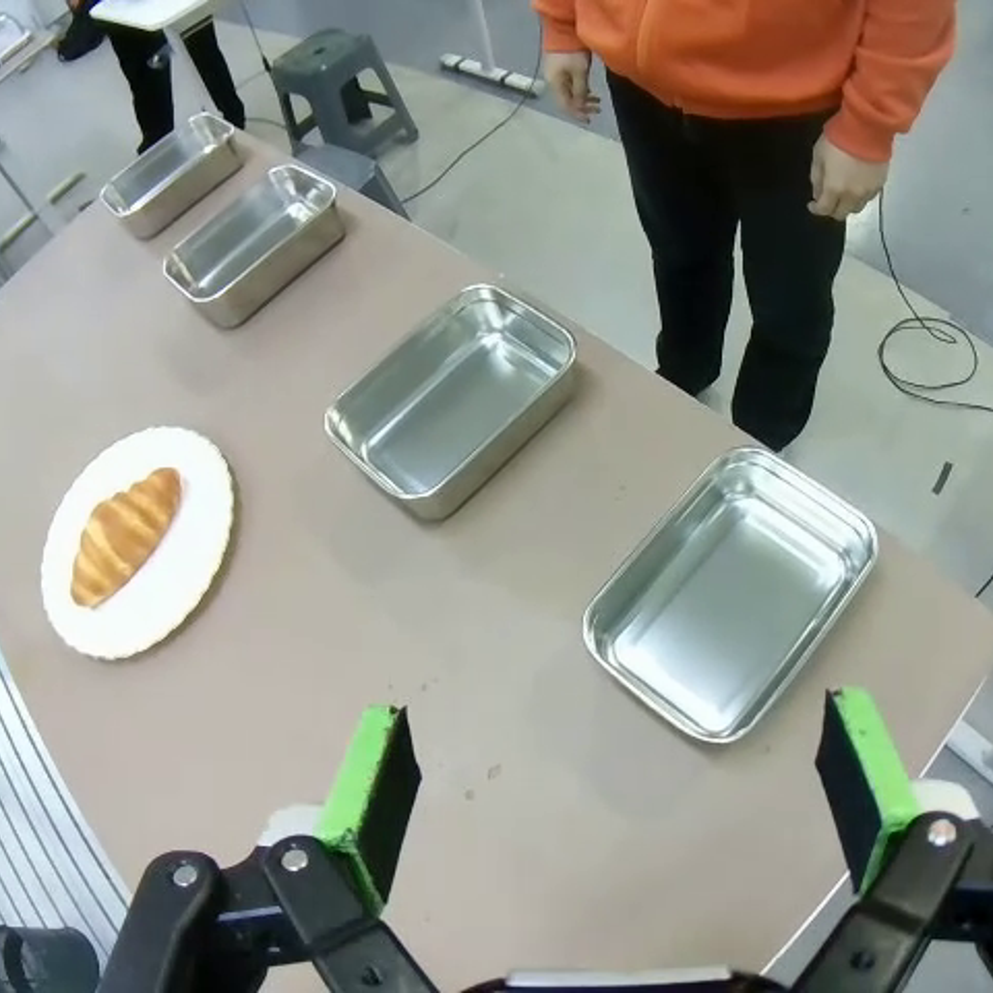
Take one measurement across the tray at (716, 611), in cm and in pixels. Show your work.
Actual size ~ 18.3 cm
Edges: (644, 698), (820, 487)
Size in pixels = sqrt((820 - 644)**2 + (698 - 487)**2) = 275 px
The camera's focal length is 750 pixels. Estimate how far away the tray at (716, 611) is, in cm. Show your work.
Distance from the camera = focal length * actual size / size in pixels = 750 * 18.3 / 275 = 49.9 cm
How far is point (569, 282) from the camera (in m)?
1.845
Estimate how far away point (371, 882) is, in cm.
11.2
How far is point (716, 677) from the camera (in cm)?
49.2
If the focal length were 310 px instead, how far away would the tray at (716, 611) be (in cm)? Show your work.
Distance from the camera = focal length * actual size / size in pixels = 310 * 18.3 / 275 = 20.6 cm
